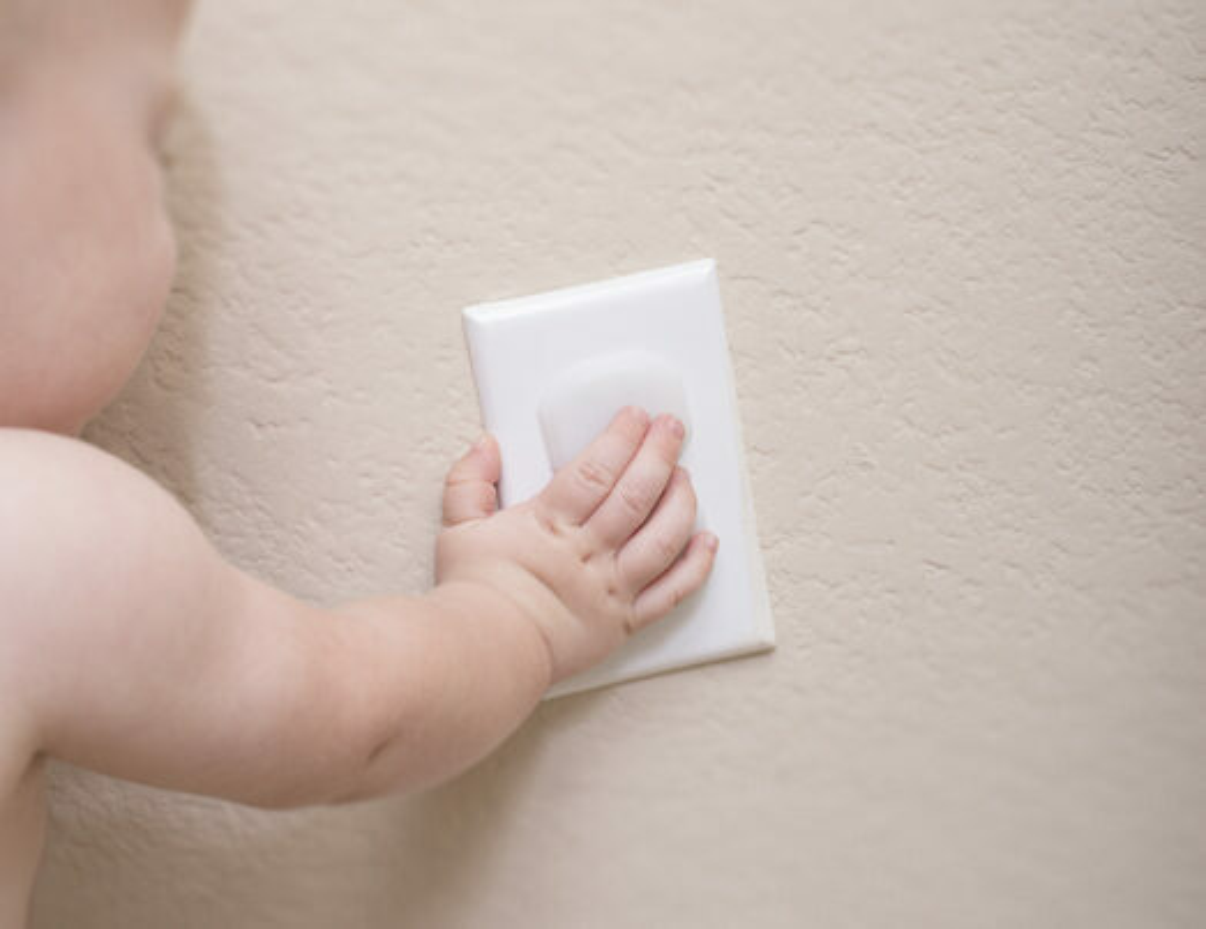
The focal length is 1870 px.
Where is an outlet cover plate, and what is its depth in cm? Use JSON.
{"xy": [713, 432], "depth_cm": 54.1}
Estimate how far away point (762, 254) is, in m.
0.539
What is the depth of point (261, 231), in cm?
53.3
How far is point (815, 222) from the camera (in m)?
0.538
